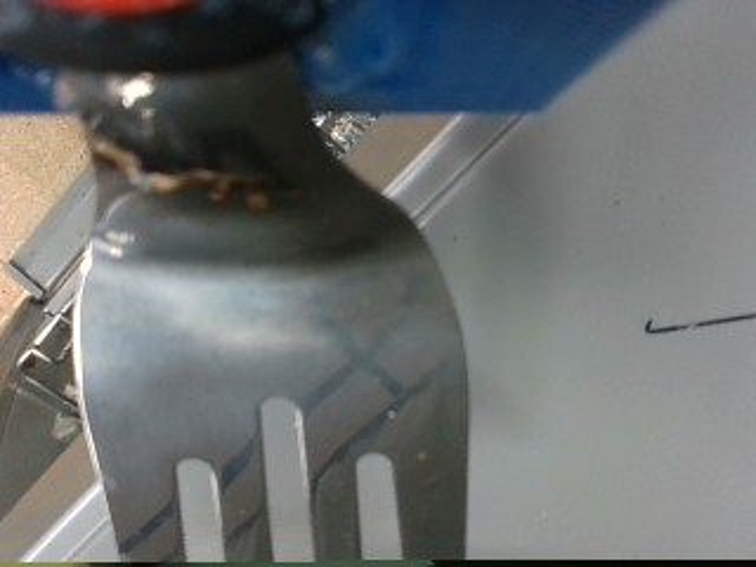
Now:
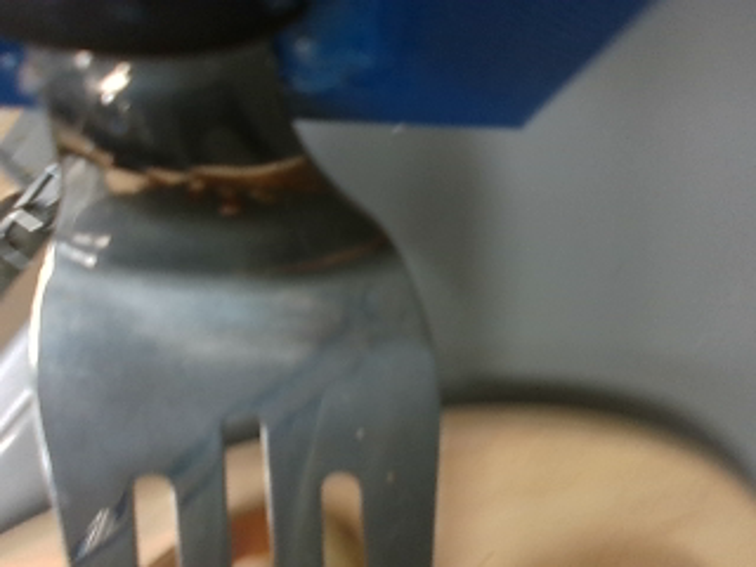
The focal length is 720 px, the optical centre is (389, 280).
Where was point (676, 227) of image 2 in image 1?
[497, 480]
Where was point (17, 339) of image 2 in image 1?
[39, 544]
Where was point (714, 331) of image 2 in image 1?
[532, 537]
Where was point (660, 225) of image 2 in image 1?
[485, 478]
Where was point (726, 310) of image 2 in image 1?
[539, 525]
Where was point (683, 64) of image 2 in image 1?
[491, 391]
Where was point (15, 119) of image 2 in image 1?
[26, 237]
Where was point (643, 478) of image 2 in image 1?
out of view
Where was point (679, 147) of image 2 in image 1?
[493, 435]
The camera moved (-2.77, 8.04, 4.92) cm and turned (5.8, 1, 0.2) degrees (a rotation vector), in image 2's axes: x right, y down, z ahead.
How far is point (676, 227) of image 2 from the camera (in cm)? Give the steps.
Match in image 1: (497, 480)
Lens distortion: small
Corrected for the turn = (497, 480) rotated by (-5.8, -1, -0.2) degrees = (488, 560)
Parallax in y = 560 - 227 = 333 px
Pixels from centre = 560 - 280 = 280 px
Depth = (focal length · move down - pixels from centre · move ahead) / parallax = (720 · 8.04 - 280 · 4.92) / 333 = (5788.8 - 1377.6) / 333 = 4411.2 / 333 = 13.2 cm
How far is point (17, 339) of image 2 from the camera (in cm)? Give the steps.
Match in image 1: (39, 544)
Lens distortion: small
Corrected for the turn = (39, 544) rotated by (-5.8, -1, -0.2) degrees = (8, 634)
Parallax in y = 634 - 339 = 295 px
Pixels from centre = 634 - 280 = 354 px
Depth = (focal length · move down - pixels from centre · move ahead) / parallax = (720 · 8.04 - 354 · 4.92) / 295 = (5788.8 - 1741.68) / 295 = 4047.12 / 295 = 13.7 cm
